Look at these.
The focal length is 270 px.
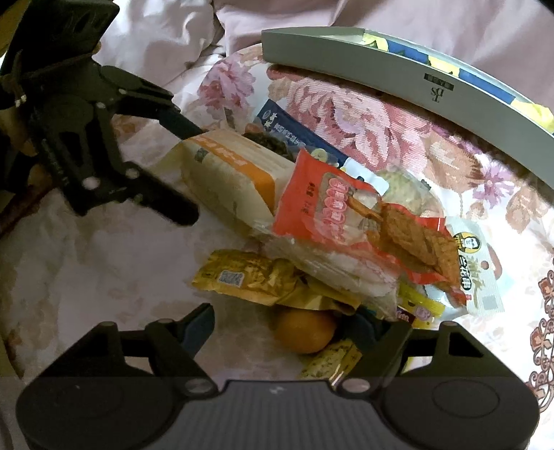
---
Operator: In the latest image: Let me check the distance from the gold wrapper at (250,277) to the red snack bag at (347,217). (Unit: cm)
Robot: 6 centimetres
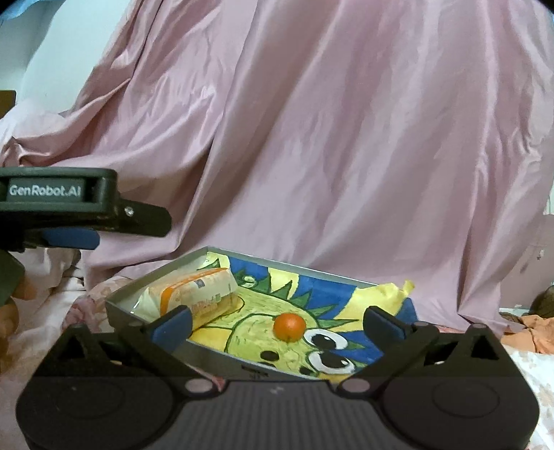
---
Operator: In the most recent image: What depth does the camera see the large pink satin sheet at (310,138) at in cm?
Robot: 48 centimetres
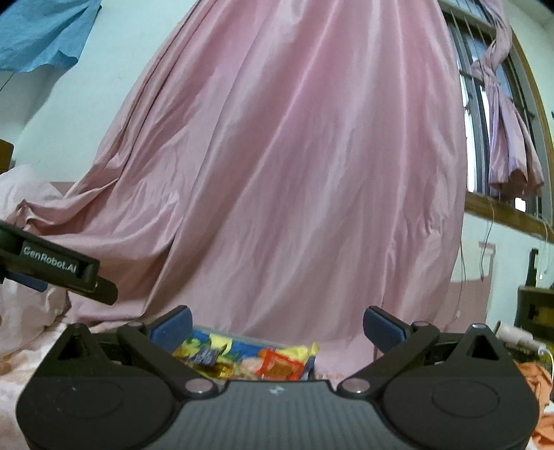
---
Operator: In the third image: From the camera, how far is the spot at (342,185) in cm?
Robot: 61 centimetres
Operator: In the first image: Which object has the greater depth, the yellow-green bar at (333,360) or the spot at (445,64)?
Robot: The spot at (445,64)
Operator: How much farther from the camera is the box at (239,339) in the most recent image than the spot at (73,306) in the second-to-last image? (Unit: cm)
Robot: 27 centimetres
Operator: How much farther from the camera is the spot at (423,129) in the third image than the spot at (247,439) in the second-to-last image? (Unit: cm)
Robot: 65 centimetres
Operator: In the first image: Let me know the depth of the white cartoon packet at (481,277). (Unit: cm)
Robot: 14 centimetres
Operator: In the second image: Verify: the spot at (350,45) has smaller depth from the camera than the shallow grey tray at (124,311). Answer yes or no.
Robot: No
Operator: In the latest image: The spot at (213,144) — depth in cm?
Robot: 57 centimetres
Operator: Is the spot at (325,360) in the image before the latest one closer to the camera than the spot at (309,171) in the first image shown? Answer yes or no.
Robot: No
